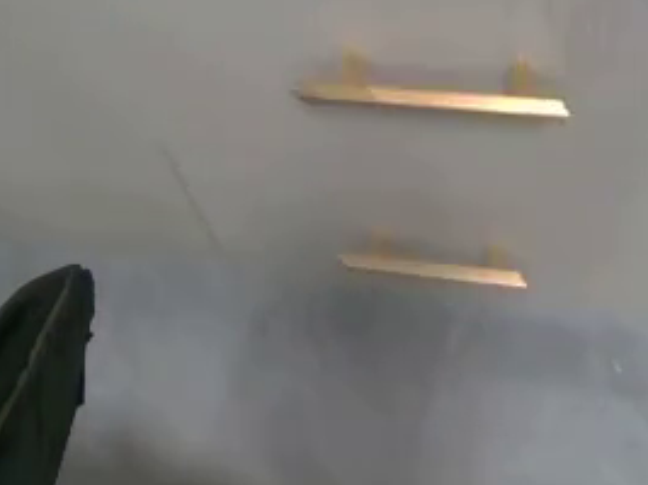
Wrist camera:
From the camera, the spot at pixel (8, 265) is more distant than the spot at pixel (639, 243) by 37.8 cm.
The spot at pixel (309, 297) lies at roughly 86.6 cm from the camera.
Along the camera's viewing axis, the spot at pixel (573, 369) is 79.0 cm out.
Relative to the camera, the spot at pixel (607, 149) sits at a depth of 48.1 cm.
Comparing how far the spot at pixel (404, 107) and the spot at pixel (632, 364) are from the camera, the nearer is the spot at pixel (404, 107).
